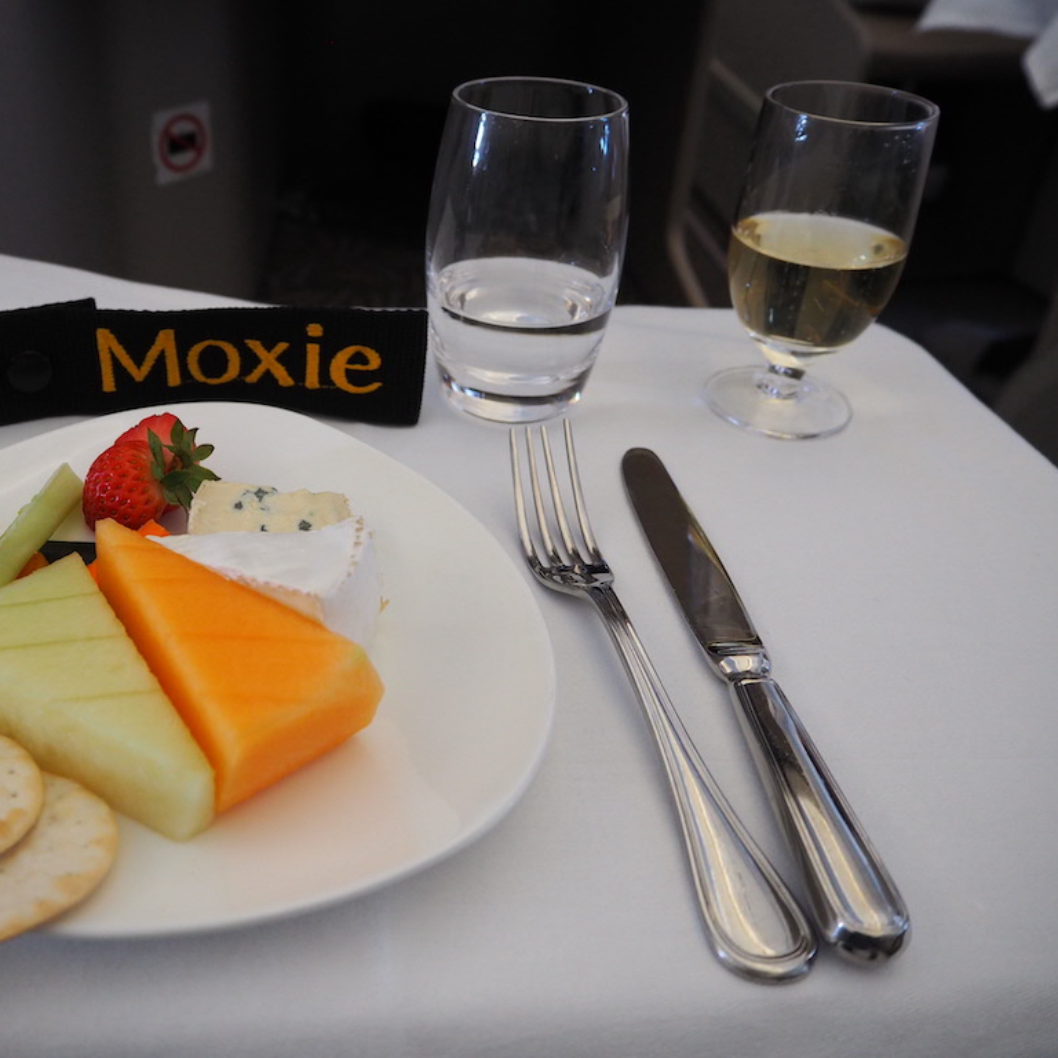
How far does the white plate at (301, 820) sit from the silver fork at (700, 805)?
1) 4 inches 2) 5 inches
1) 4 inches
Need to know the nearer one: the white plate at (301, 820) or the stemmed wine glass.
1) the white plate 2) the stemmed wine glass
1) the white plate
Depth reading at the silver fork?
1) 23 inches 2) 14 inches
2) 14 inches
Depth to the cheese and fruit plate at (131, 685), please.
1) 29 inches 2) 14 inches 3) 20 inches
2) 14 inches
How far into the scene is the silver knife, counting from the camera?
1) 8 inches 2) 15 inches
2) 15 inches
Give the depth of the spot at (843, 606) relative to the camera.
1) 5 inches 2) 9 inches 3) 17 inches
3) 17 inches
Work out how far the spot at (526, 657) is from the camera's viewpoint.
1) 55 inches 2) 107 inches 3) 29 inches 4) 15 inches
4) 15 inches
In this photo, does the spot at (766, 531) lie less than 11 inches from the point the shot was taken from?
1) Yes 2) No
2) No
